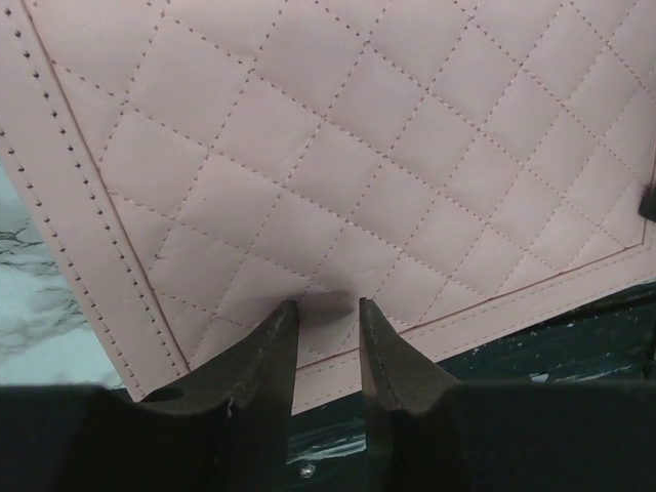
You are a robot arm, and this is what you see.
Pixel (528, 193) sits 15.4 centimeters from the camera.
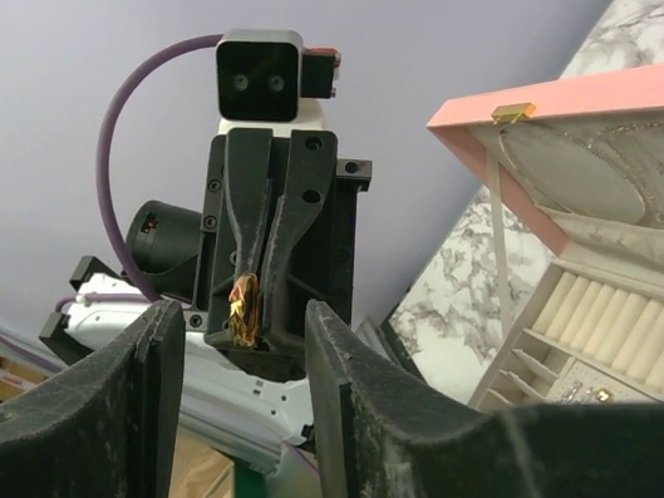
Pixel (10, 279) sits 77.2 centimeters from the camera.
